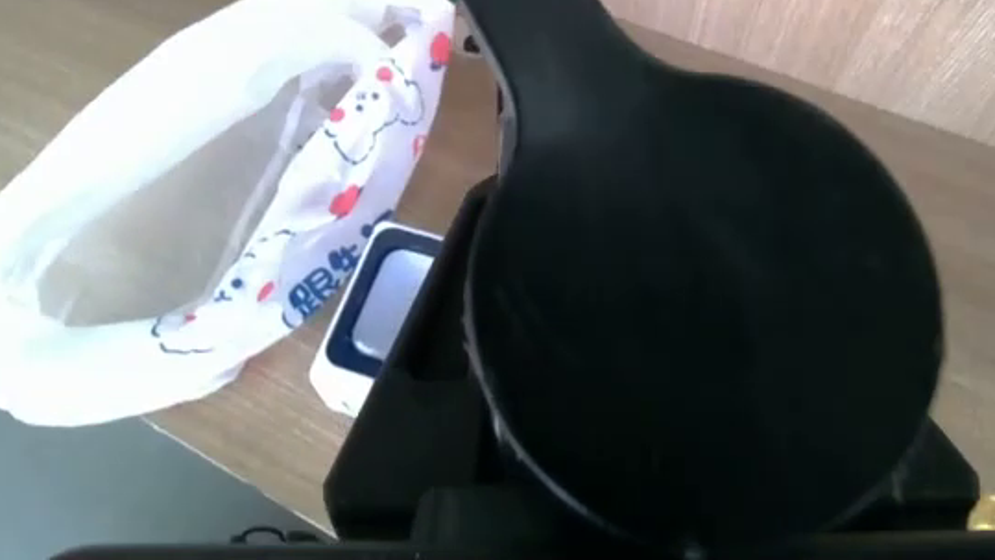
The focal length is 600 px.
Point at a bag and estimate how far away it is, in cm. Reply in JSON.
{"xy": [168, 239], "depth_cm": 43.0}
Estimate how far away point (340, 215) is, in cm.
37.7
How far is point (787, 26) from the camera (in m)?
0.482
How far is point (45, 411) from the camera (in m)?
0.324
